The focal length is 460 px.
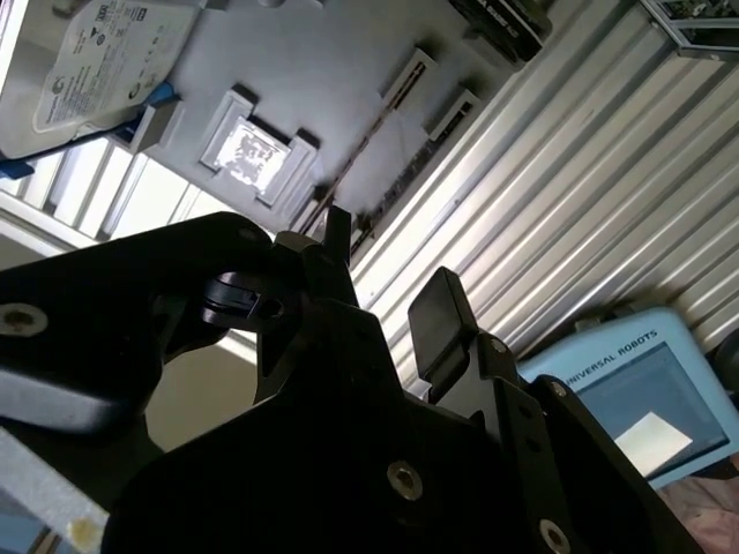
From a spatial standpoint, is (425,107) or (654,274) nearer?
(425,107)

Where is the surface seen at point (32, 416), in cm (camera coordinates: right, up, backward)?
(-4.5, -1.9, -6.1)

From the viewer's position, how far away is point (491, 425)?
8.7 cm

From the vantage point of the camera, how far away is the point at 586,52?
281mm

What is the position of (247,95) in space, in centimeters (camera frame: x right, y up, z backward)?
(-7.6, 11.4, -28.6)

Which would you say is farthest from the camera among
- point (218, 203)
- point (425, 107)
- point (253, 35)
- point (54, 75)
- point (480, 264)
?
point (480, 264)

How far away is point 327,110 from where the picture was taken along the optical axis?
11.46 inches

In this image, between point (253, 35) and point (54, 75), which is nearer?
point (54, 75)

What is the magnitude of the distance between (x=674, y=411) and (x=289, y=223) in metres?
0.36

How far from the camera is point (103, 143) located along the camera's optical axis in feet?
1.01

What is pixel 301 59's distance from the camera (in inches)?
10.88

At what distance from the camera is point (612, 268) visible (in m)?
0.36

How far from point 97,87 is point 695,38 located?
321 mm

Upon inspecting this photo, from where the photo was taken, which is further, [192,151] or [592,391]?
[592,391]

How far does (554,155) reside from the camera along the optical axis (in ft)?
1.02

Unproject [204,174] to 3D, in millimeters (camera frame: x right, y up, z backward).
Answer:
(-111, 69, -309)

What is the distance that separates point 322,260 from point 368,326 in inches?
1.07

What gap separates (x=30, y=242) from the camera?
341 millimetres

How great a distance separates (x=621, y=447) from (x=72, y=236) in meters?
0.50

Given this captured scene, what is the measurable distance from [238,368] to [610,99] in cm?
35.5

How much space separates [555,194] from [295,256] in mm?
267

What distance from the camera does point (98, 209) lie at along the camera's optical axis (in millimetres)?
329

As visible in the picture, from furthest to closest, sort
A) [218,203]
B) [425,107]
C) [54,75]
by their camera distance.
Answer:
[218,203] > [425,107] > [54,75]
